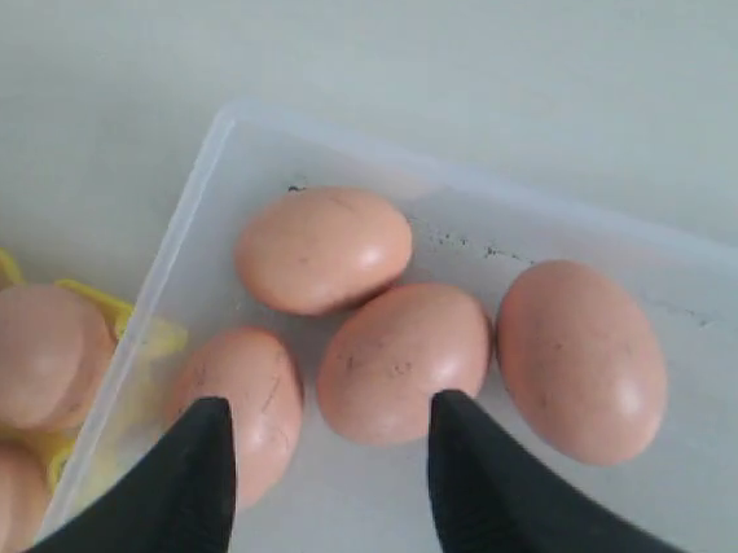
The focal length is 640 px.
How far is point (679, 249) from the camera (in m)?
0.215
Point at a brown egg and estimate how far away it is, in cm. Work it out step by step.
Location: (417, 341)
Opposite edges: (328, 421), (480, 304)
Span in pixels = √((480 - 328)² + (421 - 304)²) = 192 px
Physical span ≈ 5.7 cm
Depth = focal length · physical span / span in pixels = 640 · 5.7 / 192 = 19.0 cm
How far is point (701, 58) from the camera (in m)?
0.227
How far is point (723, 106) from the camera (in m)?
0.223
